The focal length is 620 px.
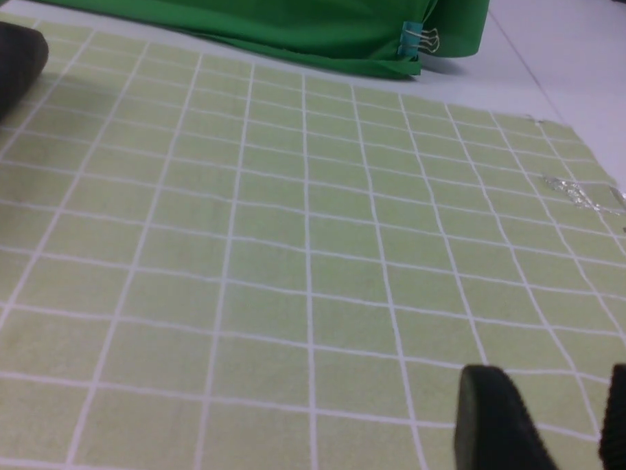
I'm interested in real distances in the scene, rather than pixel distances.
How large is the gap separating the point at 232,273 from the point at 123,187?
0.320 ft

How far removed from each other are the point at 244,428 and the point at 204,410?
0.019 meters

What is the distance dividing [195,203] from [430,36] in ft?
1.223

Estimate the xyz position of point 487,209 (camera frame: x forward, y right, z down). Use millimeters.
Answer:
(458, 129, -19)

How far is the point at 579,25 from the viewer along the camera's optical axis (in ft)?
3.327

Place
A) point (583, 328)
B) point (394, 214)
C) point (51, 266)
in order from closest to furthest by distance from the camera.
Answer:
point (51, 266) < point (583, 328) < point (394, 214)

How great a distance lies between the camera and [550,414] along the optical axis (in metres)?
0.303

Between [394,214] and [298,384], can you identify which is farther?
[394,214]

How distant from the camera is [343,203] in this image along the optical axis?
42.4 centimetres

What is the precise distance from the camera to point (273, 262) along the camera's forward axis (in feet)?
1.172

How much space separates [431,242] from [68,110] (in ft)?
0.876

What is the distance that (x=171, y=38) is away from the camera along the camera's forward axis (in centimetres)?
59.7

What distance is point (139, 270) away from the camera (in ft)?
1.077

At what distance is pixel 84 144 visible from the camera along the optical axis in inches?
16.32

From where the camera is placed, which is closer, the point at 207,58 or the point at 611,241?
the point at 611,241

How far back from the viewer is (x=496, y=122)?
0.601m

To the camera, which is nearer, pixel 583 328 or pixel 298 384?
pixel 298 384

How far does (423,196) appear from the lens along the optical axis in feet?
1.490

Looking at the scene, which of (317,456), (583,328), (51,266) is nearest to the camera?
(317,456)

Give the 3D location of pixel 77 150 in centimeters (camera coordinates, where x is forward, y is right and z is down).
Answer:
(40.7, -15.0, -5.4)

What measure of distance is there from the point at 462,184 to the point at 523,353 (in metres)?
0.178

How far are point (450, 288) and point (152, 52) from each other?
35.0cm

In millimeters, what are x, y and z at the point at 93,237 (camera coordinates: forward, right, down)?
(343, -119, 1)
